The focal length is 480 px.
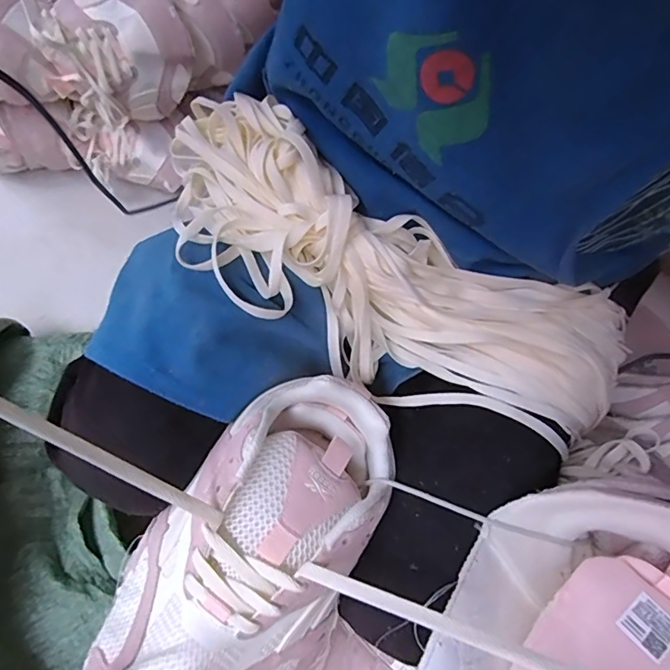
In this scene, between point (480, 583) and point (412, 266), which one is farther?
point (412, 266)

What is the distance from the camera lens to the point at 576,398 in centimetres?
33.9

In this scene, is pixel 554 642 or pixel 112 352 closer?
pixel 554 642

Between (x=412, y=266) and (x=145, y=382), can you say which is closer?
(x=145, y=382)

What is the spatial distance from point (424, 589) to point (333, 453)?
0.098 m

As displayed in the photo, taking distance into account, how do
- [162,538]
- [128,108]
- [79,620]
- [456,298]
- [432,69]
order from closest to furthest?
1. [432,69]
2. [162,538]
3. [456,298]
4. [79,620]
5. [128,108]

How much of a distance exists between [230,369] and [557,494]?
222 mm

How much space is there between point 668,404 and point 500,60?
1.632 ft

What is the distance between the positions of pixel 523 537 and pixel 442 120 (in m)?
0.258

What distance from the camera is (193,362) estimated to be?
30.7 cm

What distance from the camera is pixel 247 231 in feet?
1.088

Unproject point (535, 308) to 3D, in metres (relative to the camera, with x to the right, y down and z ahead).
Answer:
(0.142, -0.019, 0.344)

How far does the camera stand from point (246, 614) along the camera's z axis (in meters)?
0.269

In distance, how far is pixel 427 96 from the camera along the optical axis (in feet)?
0.783

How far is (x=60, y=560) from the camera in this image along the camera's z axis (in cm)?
57.7

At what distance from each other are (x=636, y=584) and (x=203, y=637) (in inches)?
9.94

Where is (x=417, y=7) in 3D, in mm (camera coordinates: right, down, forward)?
(35, -140, 207)

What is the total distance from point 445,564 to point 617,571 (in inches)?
4.07

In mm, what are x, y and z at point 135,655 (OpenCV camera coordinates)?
(-111, 179, 270)

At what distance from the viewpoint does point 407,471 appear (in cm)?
32.7

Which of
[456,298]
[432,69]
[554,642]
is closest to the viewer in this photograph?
[432,69]

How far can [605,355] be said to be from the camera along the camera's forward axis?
1.173ft

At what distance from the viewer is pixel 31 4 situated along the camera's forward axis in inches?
22.88
